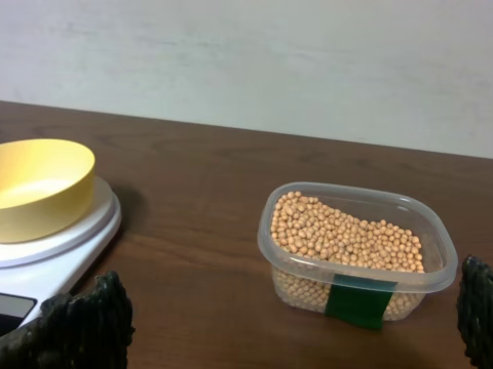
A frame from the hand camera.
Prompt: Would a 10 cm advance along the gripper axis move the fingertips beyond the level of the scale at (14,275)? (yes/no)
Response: No.

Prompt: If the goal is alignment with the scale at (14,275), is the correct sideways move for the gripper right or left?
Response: left

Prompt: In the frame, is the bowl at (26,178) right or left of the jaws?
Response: left

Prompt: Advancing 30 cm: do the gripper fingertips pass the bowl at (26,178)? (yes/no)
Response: Yes.

